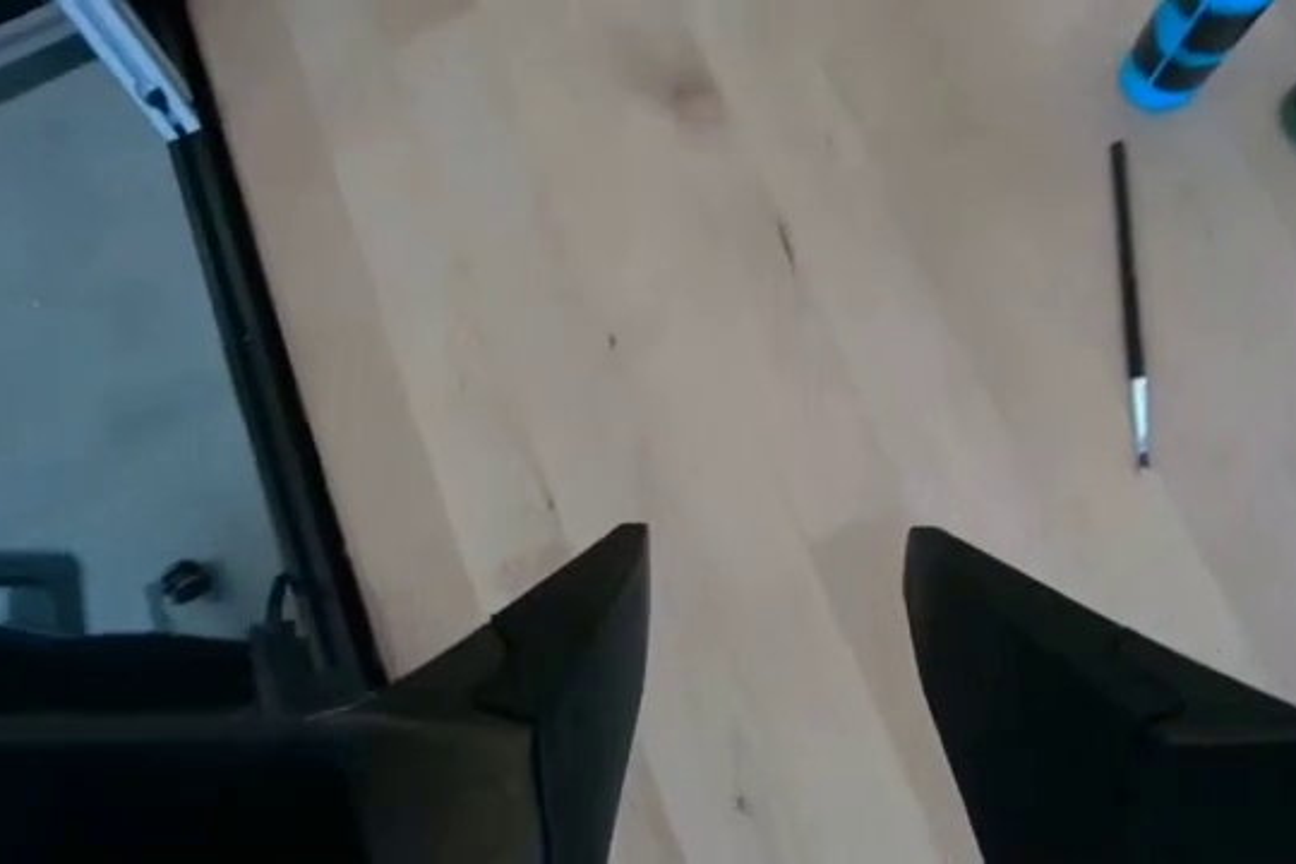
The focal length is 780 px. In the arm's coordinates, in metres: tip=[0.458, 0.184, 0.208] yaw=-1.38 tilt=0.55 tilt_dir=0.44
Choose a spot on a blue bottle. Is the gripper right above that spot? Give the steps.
Blue bottle: at (1186, 49)
Spot straight below the gripper: (819, 563)
Error right in the image ≈ 0.144 m
Error up in the image ≈ 0.194 m
Image right, in the arm's axes = (cos(yaw), sin(yaw)) = (cos(-1.38), sin(-1.38)) = (0.190, -0.982)
Image up, in the arm's axes = (-sin(yaw), cos(yaw)) = (0.982, 0.190)
Move = error right × image right + error up × image up = 0.144 × (0.190, -0.982) + 0.194 × (0.982, 0.190) = (0.218, -0.105) m
Goal = tip + move = (0.458, 0.184) + (0.218, -0.105) = (0.676, 0.079) m
Distance to move = √(0.218² + (-0.105)²) = 0.242 m
Lined up (within 0.02 m)? 0.242 ≥ 0.02, so no
